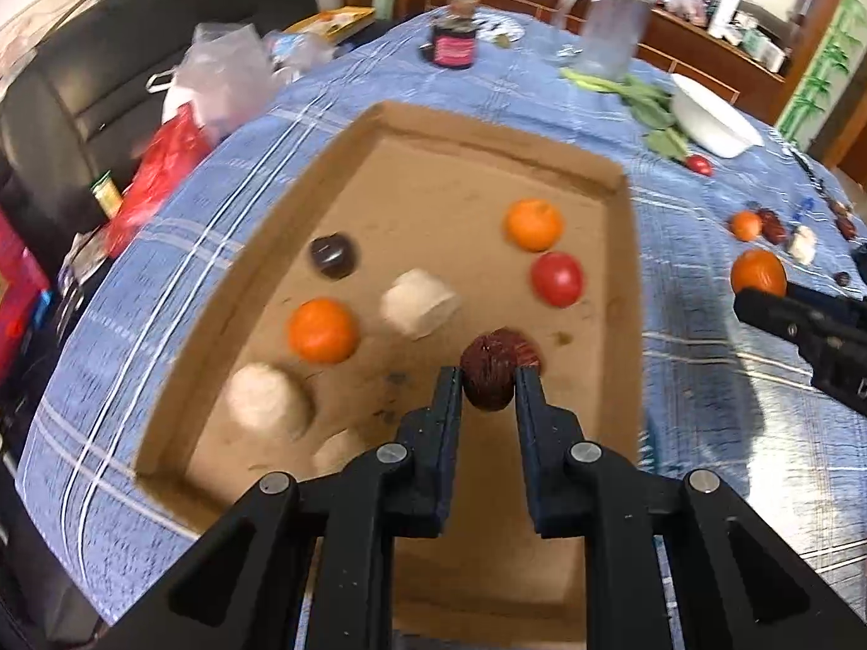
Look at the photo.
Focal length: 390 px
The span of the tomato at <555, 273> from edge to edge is 30 millimeters.
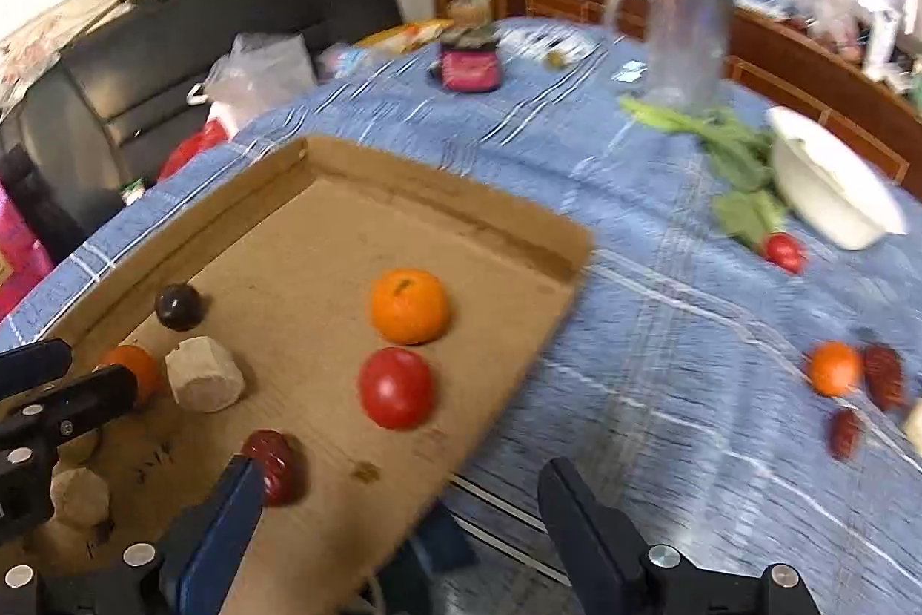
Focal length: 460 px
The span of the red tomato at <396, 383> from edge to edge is 30 millimeters.
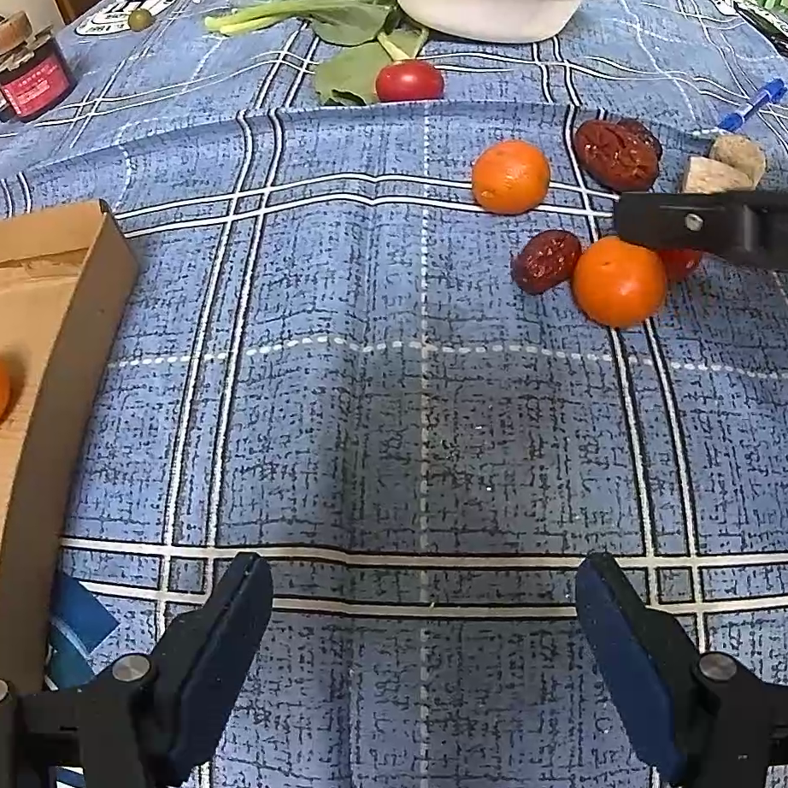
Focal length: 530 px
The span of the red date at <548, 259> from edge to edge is 19 millimeters.
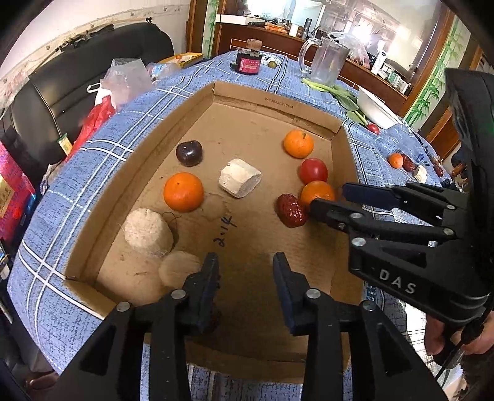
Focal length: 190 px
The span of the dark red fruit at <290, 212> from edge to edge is 22 millimeters.
